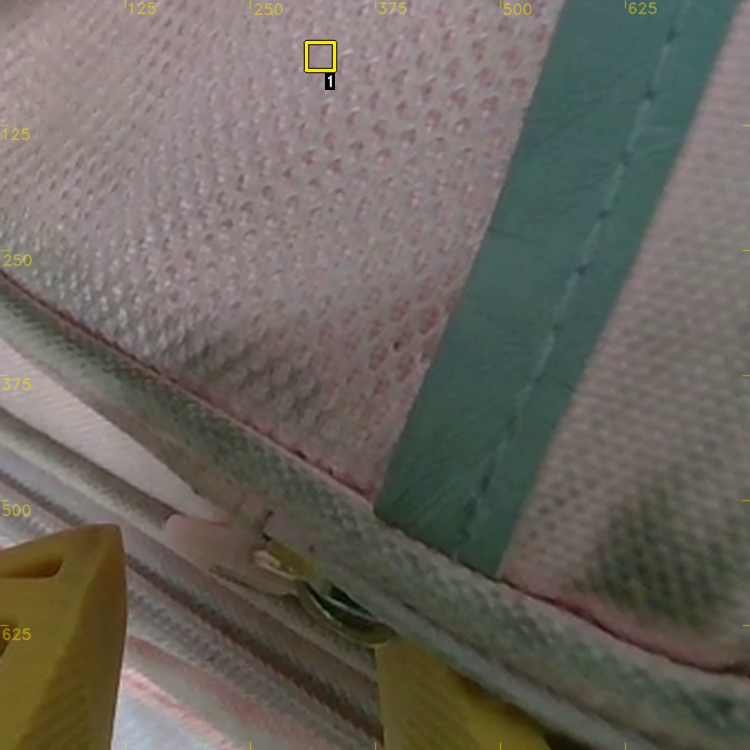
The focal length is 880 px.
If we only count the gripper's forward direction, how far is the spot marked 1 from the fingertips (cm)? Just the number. 1.1
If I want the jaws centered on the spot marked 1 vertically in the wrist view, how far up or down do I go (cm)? up by 5.2
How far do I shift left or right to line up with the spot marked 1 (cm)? right by 0.6
